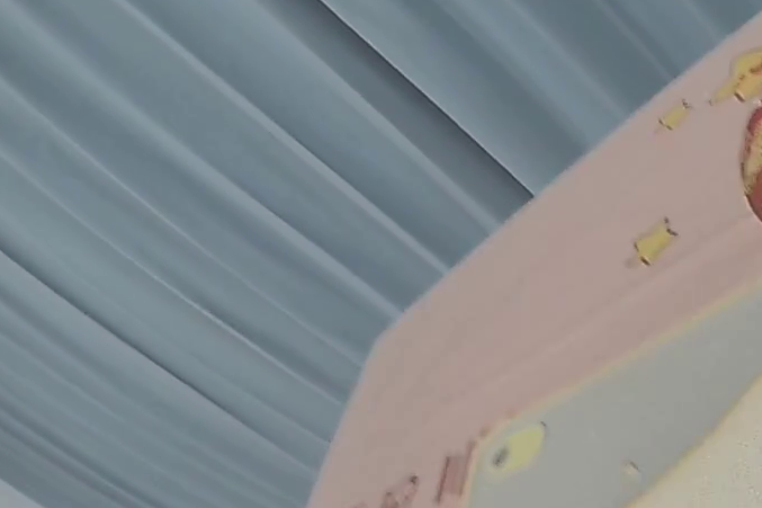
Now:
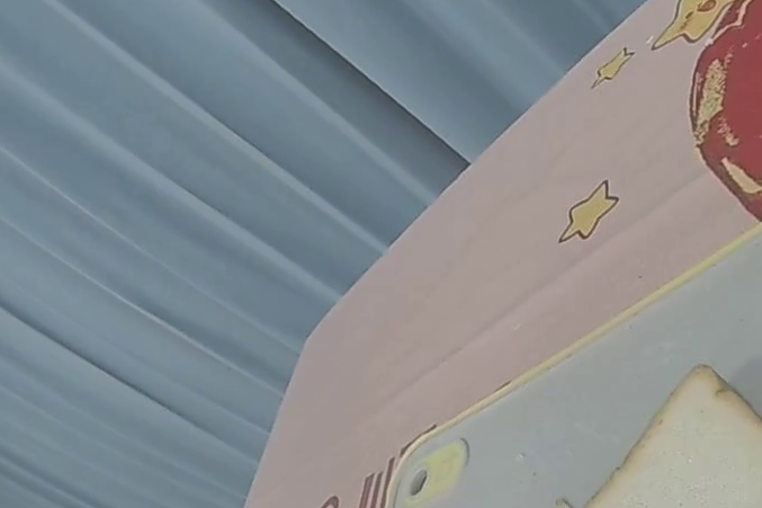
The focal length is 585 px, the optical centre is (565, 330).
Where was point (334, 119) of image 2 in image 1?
[403, 142]
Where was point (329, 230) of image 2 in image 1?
[389, 246]
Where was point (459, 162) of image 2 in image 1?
[521, 191]
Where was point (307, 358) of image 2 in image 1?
[377, 360]
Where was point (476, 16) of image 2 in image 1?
[541, 53]
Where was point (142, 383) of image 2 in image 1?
[195, 379]
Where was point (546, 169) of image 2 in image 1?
[613, 204]
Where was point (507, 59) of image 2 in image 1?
[567, 95]
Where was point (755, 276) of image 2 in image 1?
out of view
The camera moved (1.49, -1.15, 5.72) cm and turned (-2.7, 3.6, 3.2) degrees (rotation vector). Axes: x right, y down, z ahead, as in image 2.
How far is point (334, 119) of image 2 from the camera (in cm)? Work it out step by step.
Same point in image 1: (403, 142)
Lens distortion: too large to triangulate
Estimated depth ≈ 94.0 cm
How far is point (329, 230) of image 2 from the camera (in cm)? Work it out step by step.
Same point in image 1: (389, 246)
Lens distortion: too large to triangulate
Estimated depth ≈ 111.8 cm
